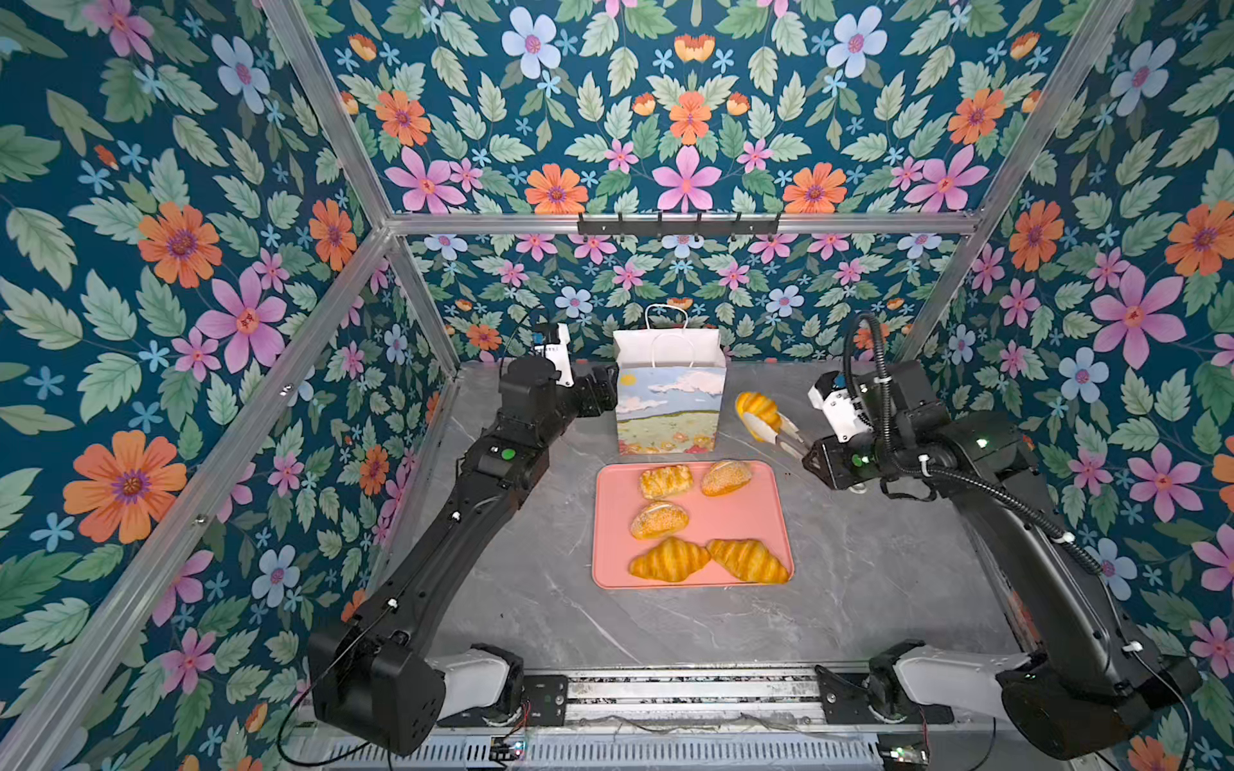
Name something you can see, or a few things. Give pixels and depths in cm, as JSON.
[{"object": "aluminium cage frame", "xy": [135, 595], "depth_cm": 48.5}, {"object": "braided bread loaf", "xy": [657, 483], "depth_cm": 96.3}, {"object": "black hook rail", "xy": [660, 225], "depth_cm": 92.2}]
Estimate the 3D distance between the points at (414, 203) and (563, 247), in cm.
29.6
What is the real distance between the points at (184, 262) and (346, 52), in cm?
42.5
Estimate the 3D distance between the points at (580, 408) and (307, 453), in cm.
48.6
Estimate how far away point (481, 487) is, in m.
0.516
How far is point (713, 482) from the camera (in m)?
0.963
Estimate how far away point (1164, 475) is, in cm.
63.6
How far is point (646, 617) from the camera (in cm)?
84.5
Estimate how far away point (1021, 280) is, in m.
0.874
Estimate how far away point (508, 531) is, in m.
0.948
